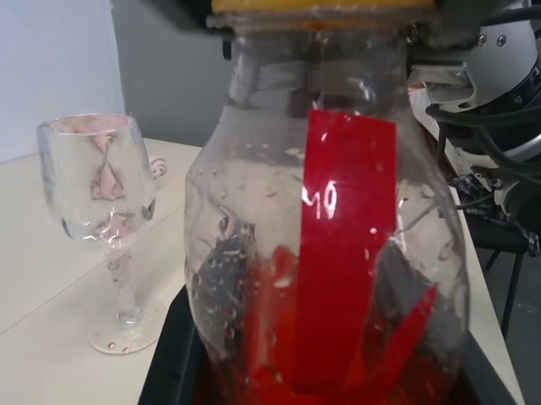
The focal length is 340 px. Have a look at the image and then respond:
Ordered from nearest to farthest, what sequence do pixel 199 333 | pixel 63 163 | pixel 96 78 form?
pixel 199 333 < pixel 63 163 < pixel 96 78

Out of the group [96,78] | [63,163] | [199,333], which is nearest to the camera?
[199,333]

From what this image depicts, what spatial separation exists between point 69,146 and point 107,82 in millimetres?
705

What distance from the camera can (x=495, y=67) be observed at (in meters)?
0.201

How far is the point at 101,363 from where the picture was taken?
25.5cm

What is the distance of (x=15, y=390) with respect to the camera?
233 mm

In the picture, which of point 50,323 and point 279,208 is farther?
point 50,323

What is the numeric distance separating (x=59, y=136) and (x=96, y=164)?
0.026 m

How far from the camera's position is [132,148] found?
0.759 ft

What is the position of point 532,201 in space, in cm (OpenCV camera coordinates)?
(19.6, -0.3, 24.4)

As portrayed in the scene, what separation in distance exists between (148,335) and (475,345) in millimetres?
268

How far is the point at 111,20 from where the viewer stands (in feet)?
2.539

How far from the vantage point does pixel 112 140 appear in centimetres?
21.7

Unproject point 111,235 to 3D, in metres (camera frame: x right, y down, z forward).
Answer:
(-0.115, 0.022, 0.241)

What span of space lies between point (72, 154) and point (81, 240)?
2.58 inches

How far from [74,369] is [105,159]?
16.3 centimetres

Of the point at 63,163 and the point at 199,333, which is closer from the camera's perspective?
the point at 199,333

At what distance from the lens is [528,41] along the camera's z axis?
0.197m

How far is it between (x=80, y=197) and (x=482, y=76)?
27.0cm

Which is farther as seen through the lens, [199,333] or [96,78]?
[96,78]

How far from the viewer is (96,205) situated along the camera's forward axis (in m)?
0.227

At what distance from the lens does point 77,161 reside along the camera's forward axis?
21.1 cm

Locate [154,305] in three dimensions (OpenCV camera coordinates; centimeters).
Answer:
(-10.8, 9.4, 31.2)
